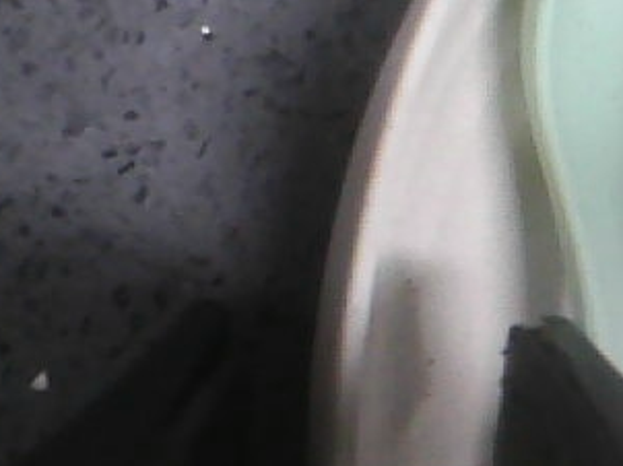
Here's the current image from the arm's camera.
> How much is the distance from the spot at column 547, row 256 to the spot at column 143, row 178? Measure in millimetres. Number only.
65
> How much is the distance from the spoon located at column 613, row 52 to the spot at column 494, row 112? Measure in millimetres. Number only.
20
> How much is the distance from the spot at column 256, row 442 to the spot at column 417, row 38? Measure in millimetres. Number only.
56
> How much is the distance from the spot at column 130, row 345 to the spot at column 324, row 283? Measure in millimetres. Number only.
24
